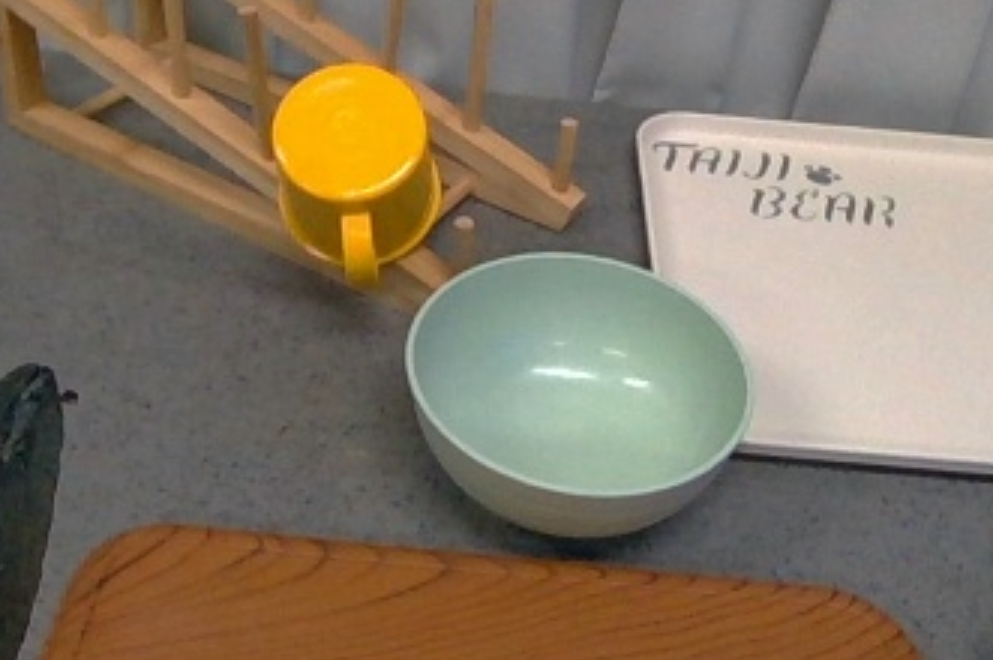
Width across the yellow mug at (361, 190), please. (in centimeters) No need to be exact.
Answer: About 7 cm
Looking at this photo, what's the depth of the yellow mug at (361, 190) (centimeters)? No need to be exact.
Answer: About 50 cm
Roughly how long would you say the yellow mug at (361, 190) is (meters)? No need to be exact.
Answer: About 0.10 m
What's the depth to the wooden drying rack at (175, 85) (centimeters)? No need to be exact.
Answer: About 61 cm
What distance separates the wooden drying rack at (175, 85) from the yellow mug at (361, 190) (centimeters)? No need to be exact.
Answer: About 15 cm
